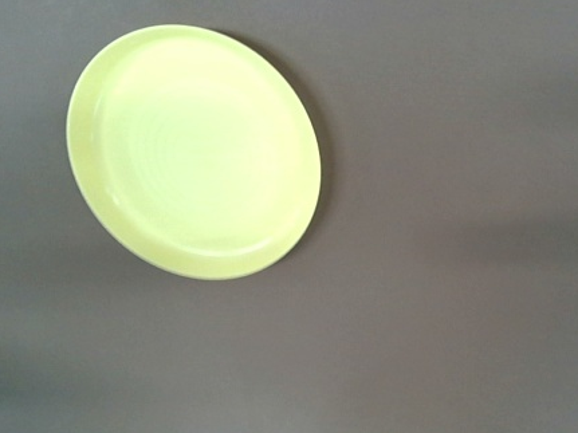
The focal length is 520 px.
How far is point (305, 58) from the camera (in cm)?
35.1
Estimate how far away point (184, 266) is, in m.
0.418
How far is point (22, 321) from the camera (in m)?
0.470
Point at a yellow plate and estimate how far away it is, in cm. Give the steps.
Position in the image: (193, 145)
Endpoints: (97, 55), (290, 249)
Apparent span = sqrt((290 - 97)**2 + (249 - 55)**2) = 274 px
True span ~ 18.8 cm
Depth = focal length * true span / apparent span = 520 * 18.8 / 274 = 35.7 cm
